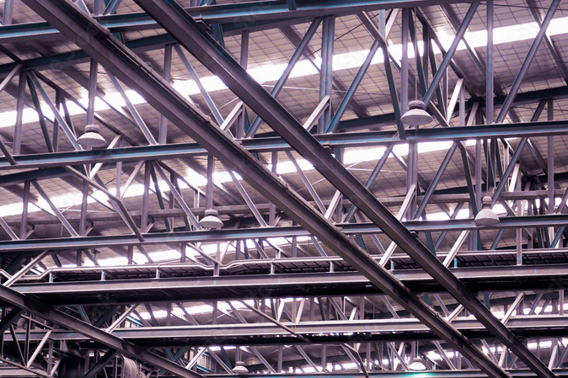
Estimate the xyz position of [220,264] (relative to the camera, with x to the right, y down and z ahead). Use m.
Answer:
(-1.64, 1.96, 25.31)

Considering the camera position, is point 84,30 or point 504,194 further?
point 504,194

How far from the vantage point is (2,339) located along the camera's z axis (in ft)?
97.9

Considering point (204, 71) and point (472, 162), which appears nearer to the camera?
point (204, 71)

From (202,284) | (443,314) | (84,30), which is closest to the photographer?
(84,30)

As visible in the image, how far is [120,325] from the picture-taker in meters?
33.6

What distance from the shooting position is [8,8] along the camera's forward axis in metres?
15.8

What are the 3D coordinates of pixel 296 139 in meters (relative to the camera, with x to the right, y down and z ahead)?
(0.20, -0.82, 16.24)

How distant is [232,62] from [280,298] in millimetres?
13362

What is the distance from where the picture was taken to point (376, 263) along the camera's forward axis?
21.8 metres

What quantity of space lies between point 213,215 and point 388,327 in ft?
30.4

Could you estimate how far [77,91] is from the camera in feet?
74.2

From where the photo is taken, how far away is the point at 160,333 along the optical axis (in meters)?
31.4

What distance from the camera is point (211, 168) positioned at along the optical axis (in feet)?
69.6

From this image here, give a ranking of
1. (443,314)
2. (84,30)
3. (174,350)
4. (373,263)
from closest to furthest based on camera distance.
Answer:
(84,30)
(373,263)
(443,314)
(174,350)

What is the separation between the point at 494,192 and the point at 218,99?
6.87 meters

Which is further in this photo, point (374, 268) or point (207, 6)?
point (374, 268)

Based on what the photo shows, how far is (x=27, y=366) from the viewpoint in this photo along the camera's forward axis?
1191 inches

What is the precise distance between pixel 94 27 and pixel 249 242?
56.1 feet

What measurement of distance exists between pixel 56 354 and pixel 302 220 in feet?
59.0

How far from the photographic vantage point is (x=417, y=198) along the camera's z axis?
25089 millimetres

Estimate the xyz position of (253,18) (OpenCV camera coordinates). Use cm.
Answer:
(-43, -240, 1388)

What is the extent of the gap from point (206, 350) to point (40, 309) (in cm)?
1283
